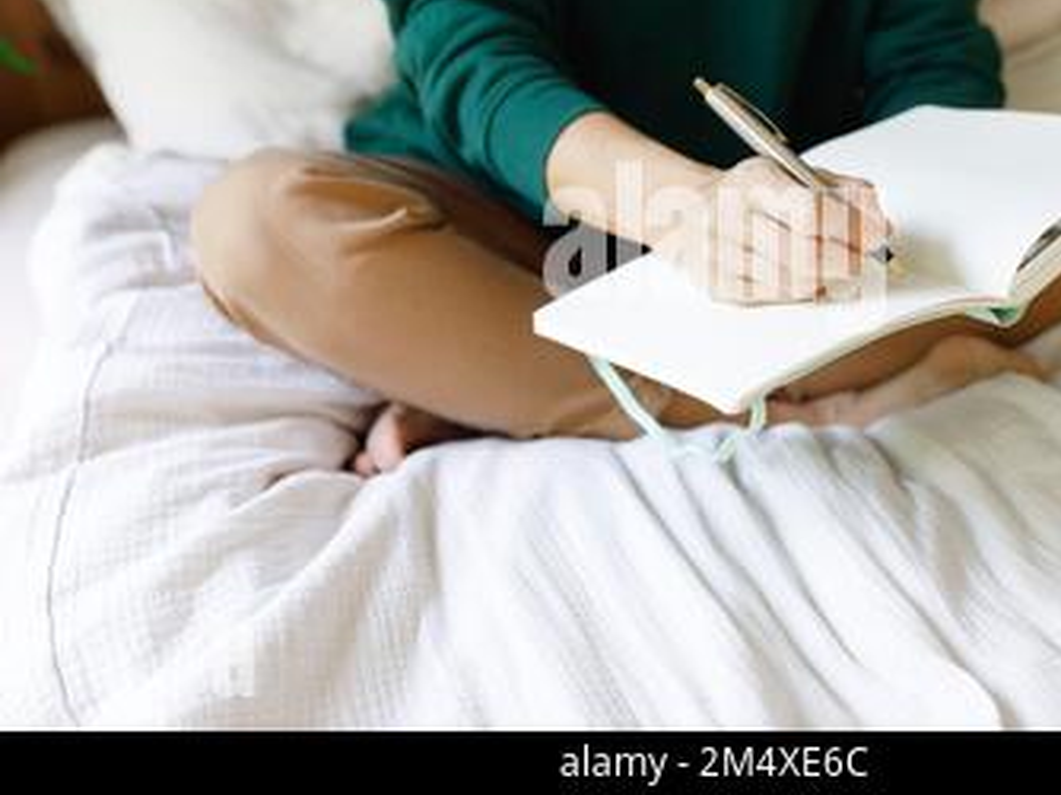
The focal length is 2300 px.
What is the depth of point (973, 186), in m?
1.003
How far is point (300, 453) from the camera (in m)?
1.067
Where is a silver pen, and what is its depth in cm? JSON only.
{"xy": [770, 141], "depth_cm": 97.2}
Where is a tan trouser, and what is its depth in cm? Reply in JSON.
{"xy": [455, 297], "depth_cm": 108.0}
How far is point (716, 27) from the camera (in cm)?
120.3
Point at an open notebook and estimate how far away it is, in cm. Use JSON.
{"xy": [945, 249], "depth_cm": 97.1}
